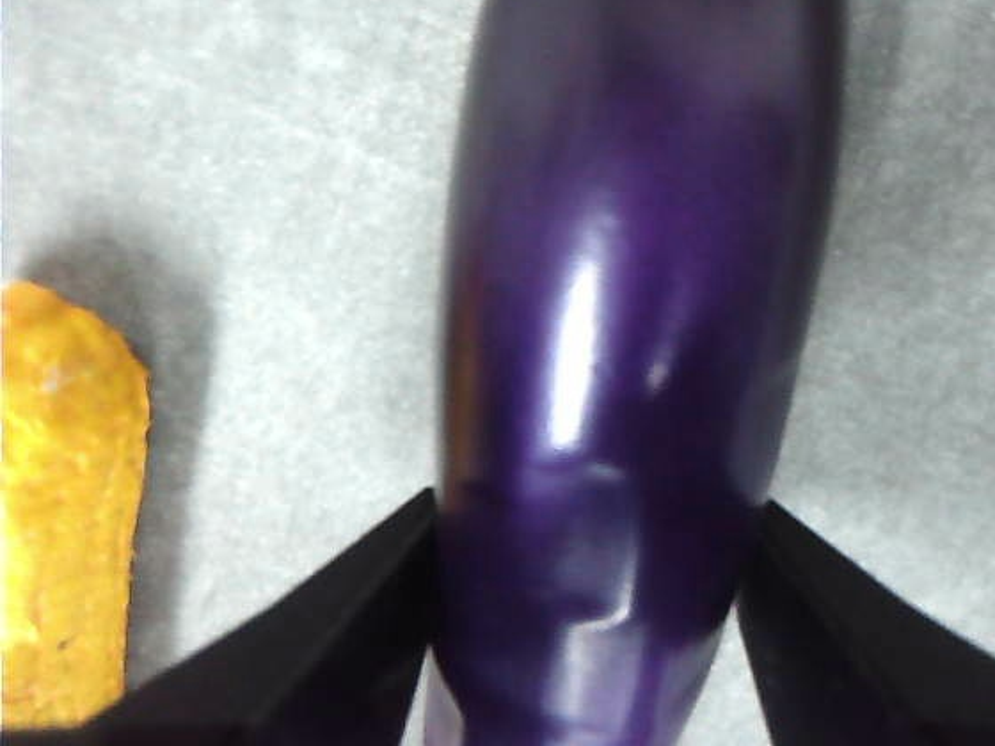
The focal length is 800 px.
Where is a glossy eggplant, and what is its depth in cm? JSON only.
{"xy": [640, 302], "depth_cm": 7.6}
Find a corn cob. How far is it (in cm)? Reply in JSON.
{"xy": [63, 499], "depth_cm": 12.3}
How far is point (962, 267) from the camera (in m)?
0.121
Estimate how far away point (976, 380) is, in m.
0.124
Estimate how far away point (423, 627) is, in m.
0.106
